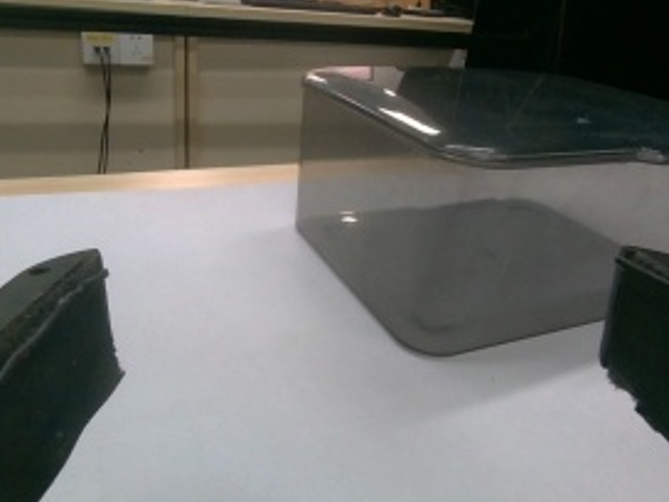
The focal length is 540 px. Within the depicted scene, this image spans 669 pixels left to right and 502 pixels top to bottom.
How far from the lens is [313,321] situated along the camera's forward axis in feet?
0.901

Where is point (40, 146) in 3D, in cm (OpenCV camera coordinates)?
(-74.6, -26.5, 130.2)

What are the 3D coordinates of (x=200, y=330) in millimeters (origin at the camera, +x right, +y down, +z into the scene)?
(-65, 39, 256)

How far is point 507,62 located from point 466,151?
1.379m

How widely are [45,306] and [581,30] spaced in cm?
160.7

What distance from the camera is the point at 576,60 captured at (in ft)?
4.716

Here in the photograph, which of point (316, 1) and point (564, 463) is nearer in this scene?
point (564, 463)

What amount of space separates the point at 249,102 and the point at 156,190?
121.4 centimetres

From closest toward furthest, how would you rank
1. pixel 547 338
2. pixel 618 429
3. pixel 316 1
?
pixel 618 429 < pixel 547 338 < pixel 316 1

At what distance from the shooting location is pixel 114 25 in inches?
38.19

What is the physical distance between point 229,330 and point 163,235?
0.111 meters

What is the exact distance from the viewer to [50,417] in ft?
0.228

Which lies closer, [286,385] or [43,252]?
[286,385]

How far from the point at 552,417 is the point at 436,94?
0.171m

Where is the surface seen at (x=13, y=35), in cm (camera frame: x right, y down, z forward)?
(-73.7, -49.4, 116.5)

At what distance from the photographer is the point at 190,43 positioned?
138.1 centimetres

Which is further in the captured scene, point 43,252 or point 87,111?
point 87,111

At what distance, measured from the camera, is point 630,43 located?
4.507 ft

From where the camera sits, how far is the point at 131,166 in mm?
1437

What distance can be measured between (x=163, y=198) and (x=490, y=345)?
0.814ft

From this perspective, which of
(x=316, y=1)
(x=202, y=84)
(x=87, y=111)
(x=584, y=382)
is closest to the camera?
(x=584, y=382)

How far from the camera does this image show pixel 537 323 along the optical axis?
0.278 meters

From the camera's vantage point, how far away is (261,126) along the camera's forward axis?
5.237 ft
